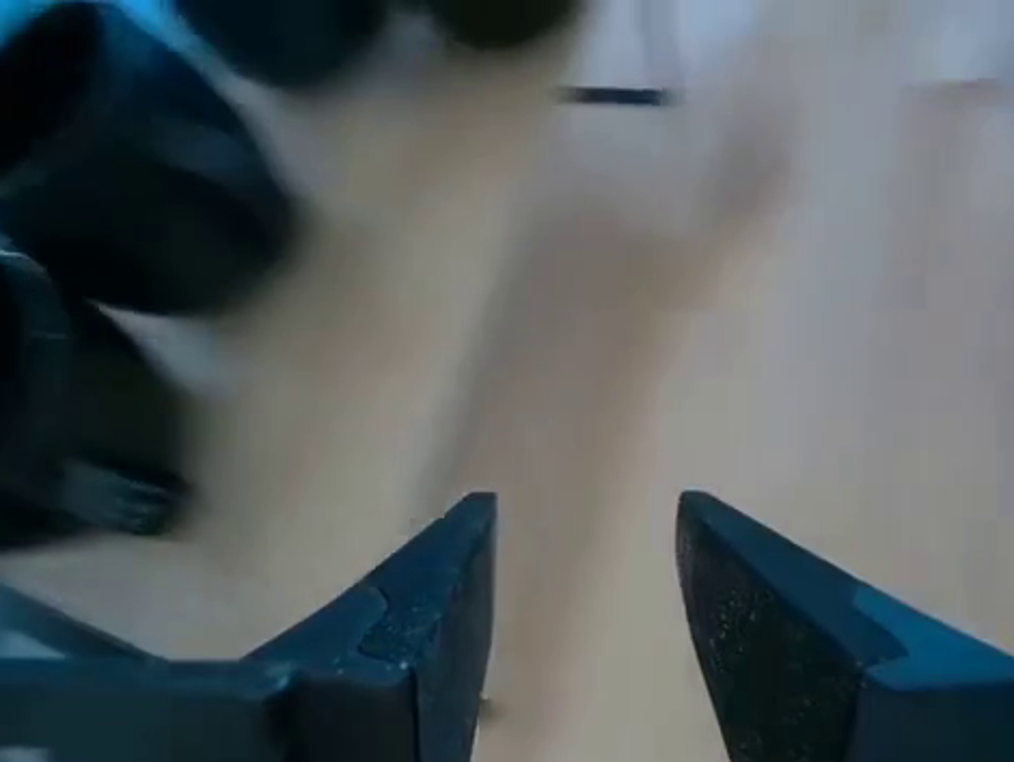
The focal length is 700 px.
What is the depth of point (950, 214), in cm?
38.6
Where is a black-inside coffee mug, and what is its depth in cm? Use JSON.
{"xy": [104, 158], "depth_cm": 23.4}
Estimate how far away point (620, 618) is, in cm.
37.0
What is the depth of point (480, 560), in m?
0.086
